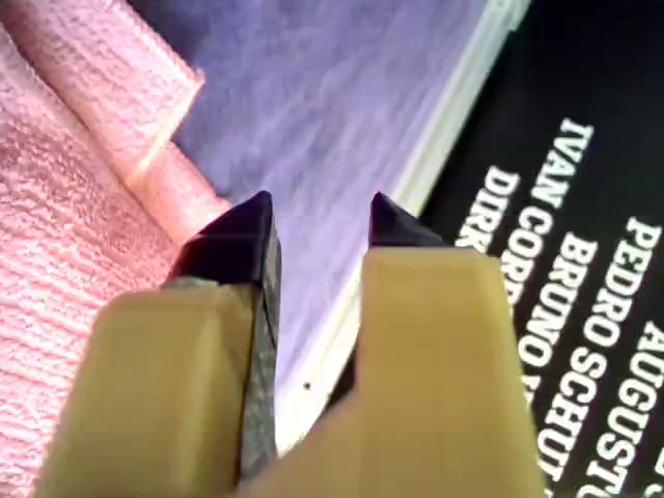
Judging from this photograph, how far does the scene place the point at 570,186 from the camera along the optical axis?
433 millimetres

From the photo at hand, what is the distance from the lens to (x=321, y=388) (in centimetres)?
42.1

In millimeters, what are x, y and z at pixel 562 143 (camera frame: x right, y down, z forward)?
(186, -105, 437)

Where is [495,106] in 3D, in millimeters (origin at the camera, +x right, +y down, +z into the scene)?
(133, -139, 448)

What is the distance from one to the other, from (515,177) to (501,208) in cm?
2.7

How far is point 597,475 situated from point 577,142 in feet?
0.870

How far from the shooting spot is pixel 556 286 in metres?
0.428

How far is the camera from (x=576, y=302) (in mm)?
424

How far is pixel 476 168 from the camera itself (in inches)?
17.54

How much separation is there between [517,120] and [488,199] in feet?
0.234

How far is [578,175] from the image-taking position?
43.3cm

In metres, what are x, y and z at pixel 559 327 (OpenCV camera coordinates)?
(0.178, 0.045, 0.424)

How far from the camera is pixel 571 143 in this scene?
436 mm

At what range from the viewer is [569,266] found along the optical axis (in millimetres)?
428

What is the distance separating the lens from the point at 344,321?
0.424 m
